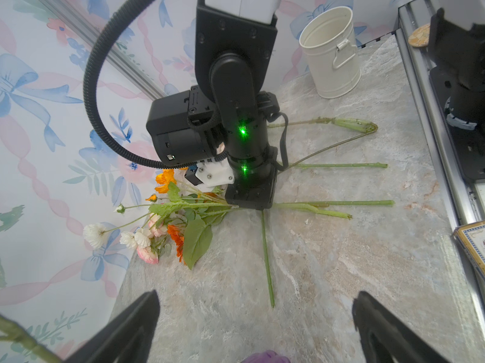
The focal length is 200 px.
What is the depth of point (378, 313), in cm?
7.7
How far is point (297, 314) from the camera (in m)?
0.297
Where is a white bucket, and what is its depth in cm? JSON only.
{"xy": [331, 73], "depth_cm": 39.1}
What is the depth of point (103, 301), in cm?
54.7
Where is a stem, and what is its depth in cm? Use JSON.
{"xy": [267, 262], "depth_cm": 35.6}
